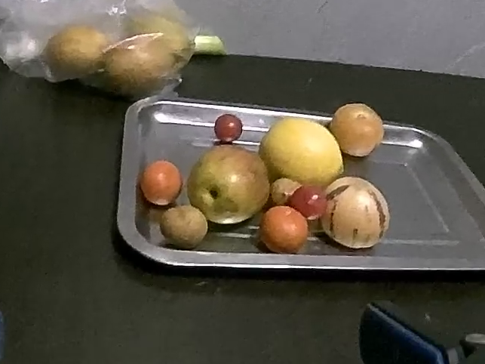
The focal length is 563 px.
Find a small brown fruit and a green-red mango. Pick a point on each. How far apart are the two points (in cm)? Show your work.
Small brown fruit: at (183, 226), depth ~ 34.8 cm
Green-red mango: at (227, 185), depth ~ 34.9 cm
Offset across the image ~ 3.7 cm
Depth offset = 34.9 - 34.8 = 0.1 cm
Distance = sqrt(offset across the image**2 + depth offset**2) = sqrt(3.7**2 + 0.1**2) = 3.7 cm
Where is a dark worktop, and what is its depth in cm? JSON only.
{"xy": [57, 251], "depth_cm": 34.5}
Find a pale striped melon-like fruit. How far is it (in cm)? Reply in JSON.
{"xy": [356, 211], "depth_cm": 36.1}
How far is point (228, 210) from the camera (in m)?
0.36
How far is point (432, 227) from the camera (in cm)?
41.4
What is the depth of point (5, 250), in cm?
33.9
